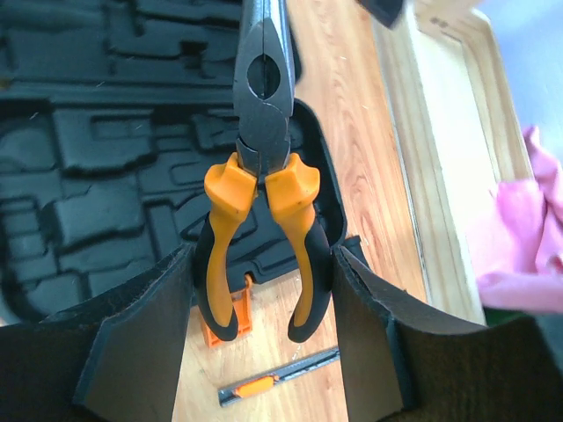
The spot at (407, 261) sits 38.6cm from the camera.
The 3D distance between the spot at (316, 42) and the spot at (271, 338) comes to 32.1cm.
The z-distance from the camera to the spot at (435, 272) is 38.1cm.
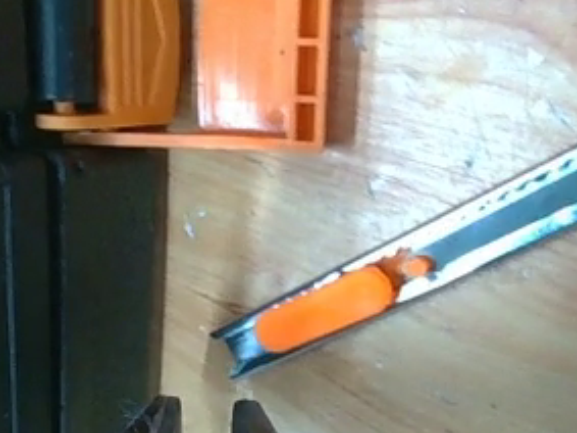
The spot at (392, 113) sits 13.7cm from the camera.
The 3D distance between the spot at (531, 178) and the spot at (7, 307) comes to 8.6cm.
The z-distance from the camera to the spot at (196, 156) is 15.9cm.
